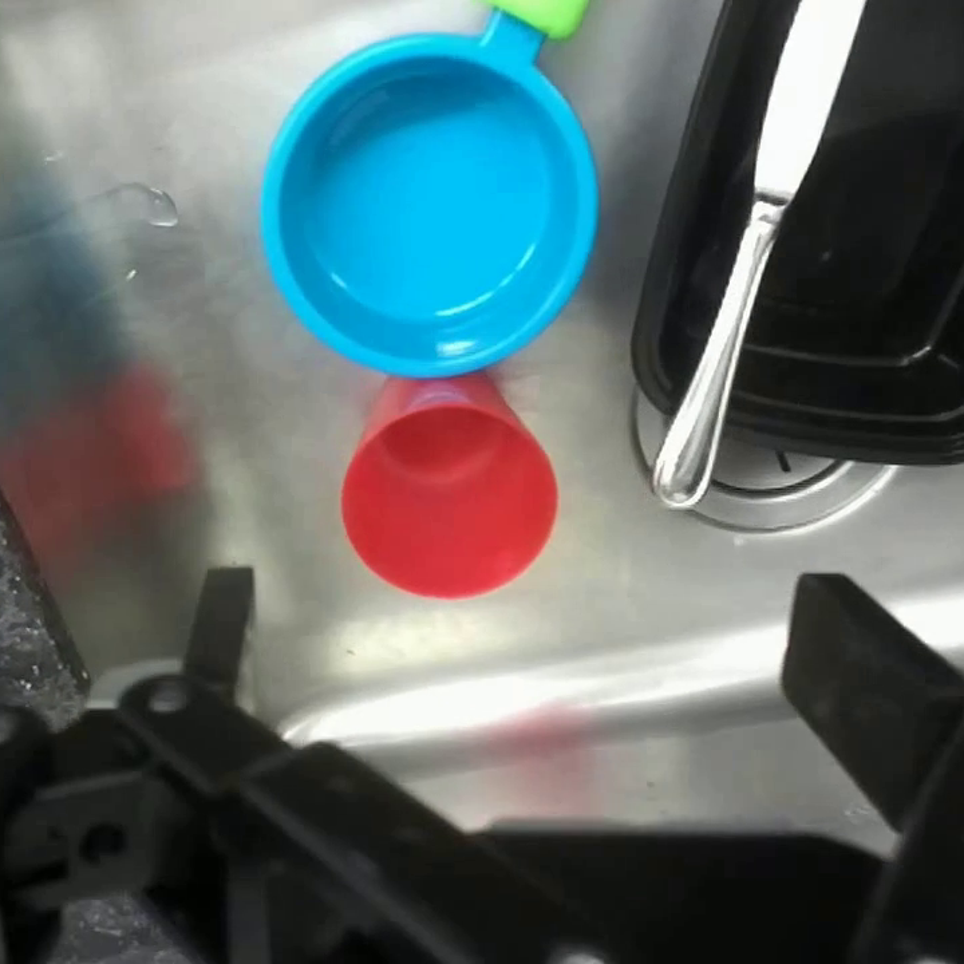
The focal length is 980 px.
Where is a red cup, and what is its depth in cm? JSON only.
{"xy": [449, 502], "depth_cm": 40.1}
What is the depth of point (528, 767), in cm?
45.6
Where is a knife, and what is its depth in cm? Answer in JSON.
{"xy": [737, 320], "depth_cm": 36.4}
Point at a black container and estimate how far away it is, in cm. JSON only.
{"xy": [936, 281], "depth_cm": 38.2}
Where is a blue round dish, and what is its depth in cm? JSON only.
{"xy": [429, 201], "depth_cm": 37.4}
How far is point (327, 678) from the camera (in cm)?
48.3
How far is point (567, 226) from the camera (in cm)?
35.3
